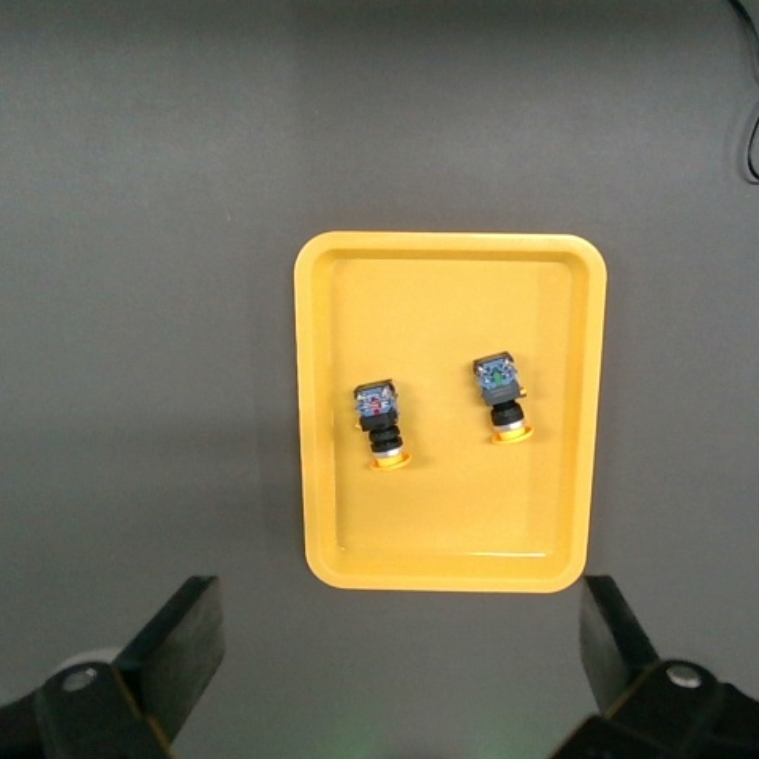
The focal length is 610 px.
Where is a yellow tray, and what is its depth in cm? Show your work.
Pixel: (402, 307)
Endpoints: (446, 588), (450, 234)
Size in the image = sqrt((450 - 446)**2 + (588 - 234)**2) = 354 px
Real size ~ 33.2 cm
Depth = focal length * real size / size in the image = 610 * 33.2 / 354 = 57.2 cm
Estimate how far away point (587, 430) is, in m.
0.55
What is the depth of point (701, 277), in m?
0.54
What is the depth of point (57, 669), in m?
0.65
